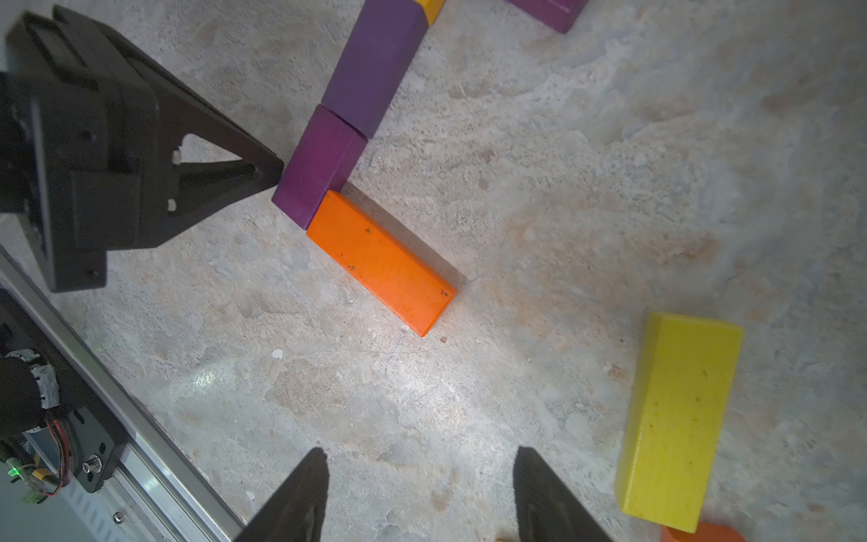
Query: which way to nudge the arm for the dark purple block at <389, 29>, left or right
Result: left
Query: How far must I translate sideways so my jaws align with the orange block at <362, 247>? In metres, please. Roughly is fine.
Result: left 0.03 metres
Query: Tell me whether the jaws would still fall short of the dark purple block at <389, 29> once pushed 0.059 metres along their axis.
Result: yes
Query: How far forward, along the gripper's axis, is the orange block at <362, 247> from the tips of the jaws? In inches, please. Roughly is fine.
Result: about 4 inches
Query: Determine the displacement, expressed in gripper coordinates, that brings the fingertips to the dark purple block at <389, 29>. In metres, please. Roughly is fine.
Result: left 0.02 metres, up 0.13 metres, forward 0.13 metres
